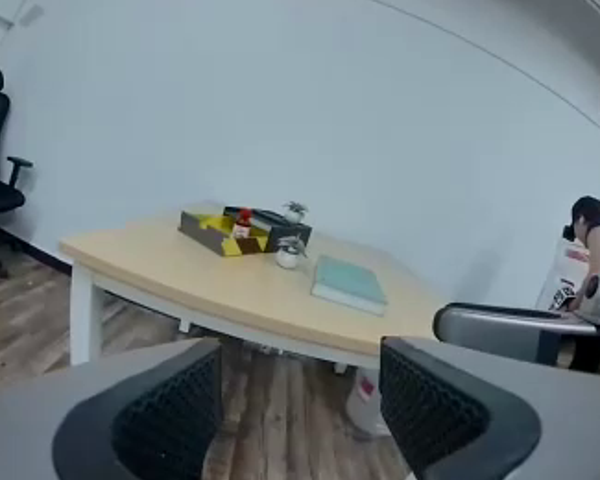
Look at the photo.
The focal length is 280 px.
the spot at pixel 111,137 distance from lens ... 137.0 cm
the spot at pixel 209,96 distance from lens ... 134.1 cm
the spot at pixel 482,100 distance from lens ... 137.5 cm
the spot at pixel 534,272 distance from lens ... 165.0 cm
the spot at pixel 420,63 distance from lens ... 132.1 cm
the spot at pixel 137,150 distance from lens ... 139.4 cm
